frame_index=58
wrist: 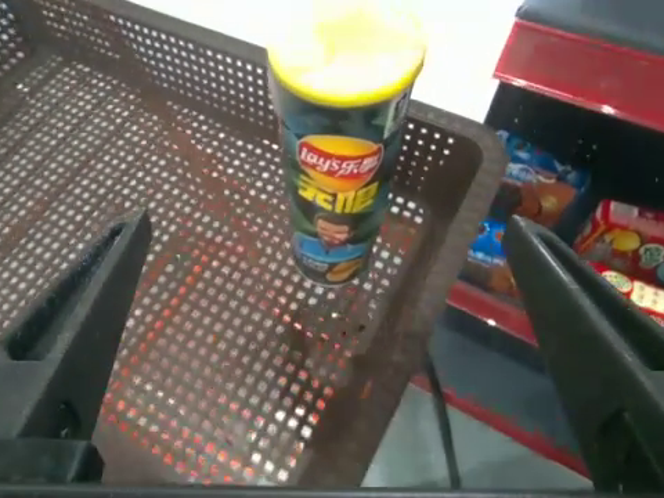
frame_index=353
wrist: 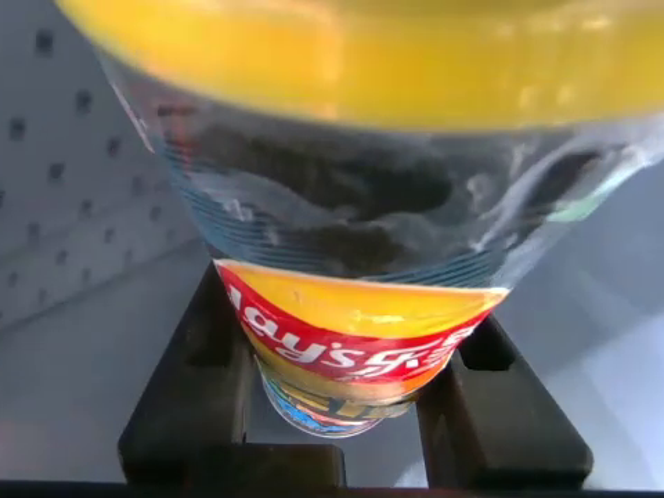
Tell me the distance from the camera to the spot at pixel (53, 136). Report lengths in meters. 0.16 meters.
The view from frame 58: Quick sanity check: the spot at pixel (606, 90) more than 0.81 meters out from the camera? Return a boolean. False
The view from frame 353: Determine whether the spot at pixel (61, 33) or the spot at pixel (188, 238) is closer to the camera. The spot at pixel (61, 33) is the nearer one.
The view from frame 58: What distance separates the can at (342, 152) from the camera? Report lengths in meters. It's roughly 0.23 meters from the lens.
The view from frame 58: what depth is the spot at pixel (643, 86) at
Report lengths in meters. It's 0.33 meters away.
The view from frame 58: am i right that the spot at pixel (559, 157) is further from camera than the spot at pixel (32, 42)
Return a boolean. True
